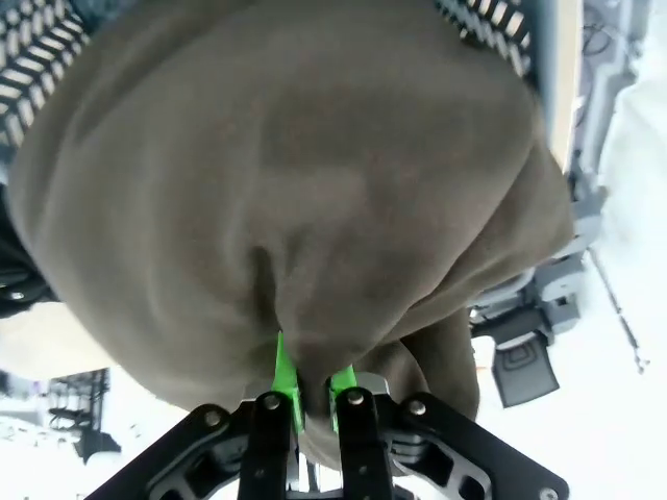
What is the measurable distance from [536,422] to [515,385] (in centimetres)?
38.3

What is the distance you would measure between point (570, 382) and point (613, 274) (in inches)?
37.50

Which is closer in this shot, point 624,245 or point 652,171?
point 652,171

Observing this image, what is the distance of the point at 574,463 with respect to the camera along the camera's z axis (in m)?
1.95

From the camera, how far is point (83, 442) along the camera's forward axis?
2104mm

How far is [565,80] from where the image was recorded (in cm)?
24.9

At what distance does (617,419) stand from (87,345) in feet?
8.85

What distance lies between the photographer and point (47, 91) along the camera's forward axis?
0.13 metres

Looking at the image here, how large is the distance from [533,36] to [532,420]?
2.80 metres

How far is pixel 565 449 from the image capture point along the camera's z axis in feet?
6.67

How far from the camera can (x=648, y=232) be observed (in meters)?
1.33

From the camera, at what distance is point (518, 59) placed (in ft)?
0.42

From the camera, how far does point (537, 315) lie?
2.12 metres

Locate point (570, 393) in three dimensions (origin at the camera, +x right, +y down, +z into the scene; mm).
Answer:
(1660, 934, 2187)

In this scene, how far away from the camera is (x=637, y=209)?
1.36 meters

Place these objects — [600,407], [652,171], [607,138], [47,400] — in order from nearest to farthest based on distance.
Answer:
[652,171]
[607,138]
[600,407]
[47,400]

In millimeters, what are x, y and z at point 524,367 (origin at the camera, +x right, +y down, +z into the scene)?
(1272, 715, 2247)

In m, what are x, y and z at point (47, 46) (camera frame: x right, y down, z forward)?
(-0.149, -0.111, 0.132)

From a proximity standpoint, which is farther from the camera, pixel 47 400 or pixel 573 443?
pixel 47 400

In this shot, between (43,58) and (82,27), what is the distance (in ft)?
0.15

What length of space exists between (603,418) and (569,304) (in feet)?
2.77

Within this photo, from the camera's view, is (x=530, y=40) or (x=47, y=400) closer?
(x=530, y=40)

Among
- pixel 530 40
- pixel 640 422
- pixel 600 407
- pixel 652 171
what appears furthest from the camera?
pixel 600 407
